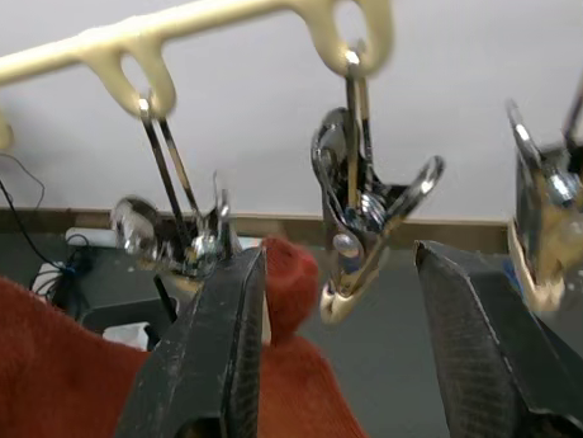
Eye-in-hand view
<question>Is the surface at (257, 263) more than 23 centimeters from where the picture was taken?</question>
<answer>No</answer>
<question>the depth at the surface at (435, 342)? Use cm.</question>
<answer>9.2 centimeters, roughly.</answer>
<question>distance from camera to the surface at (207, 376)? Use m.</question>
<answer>Approximately 0.066 meters.</answer>
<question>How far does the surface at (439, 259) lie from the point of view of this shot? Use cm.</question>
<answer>The surface at (439, 259) sits about 9.2 centimeters away.</answer>
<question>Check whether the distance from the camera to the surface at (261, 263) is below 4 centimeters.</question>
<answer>No</answer>
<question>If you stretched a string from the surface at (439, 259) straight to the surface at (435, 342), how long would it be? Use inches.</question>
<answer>roughly 0.6 inches</answer>
